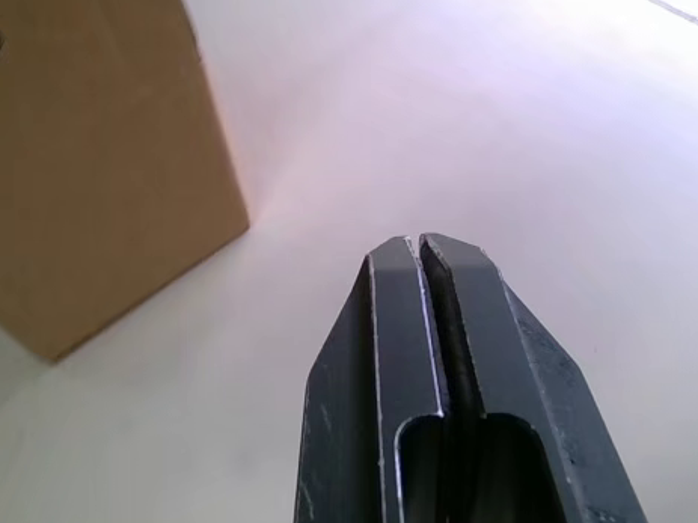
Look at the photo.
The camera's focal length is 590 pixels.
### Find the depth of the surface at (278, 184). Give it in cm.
19.2

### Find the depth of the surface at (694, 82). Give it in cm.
19.5

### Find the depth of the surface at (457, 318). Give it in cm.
7.1

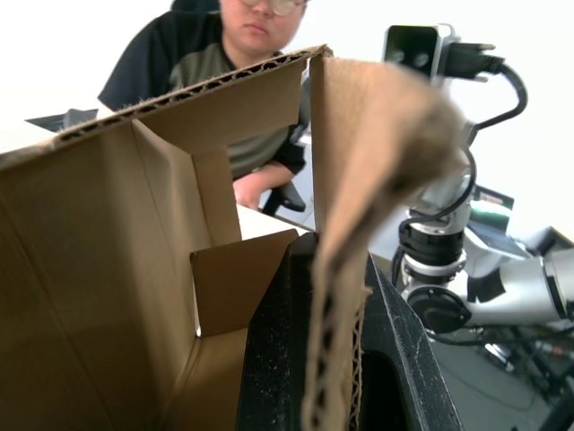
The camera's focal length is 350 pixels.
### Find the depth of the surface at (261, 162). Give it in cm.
92.0

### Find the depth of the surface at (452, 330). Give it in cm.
35.8

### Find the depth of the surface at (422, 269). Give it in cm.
35.1

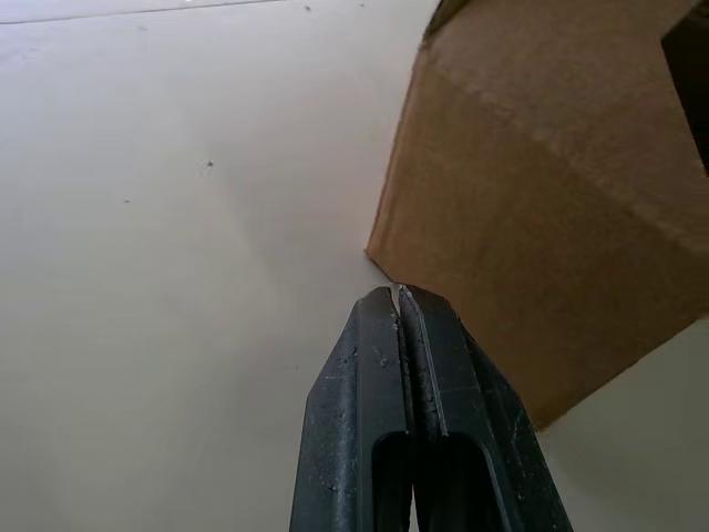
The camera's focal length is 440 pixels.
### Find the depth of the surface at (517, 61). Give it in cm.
7.9

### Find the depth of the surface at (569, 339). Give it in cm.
8.9

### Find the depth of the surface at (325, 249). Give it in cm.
13.9

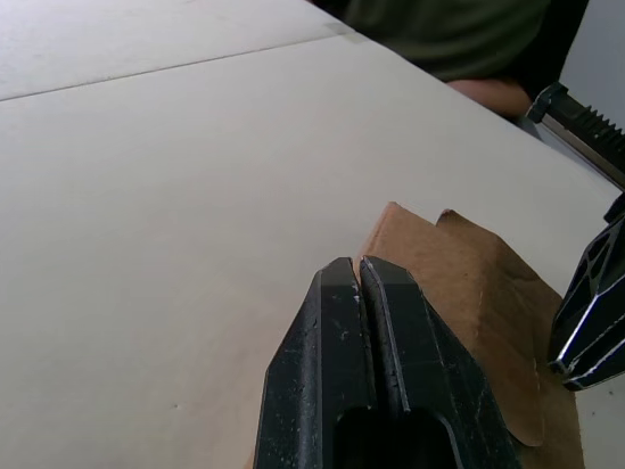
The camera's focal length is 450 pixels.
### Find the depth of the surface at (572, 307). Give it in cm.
10.6

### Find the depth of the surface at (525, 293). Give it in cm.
12.9

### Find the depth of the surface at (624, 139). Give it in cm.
14.2

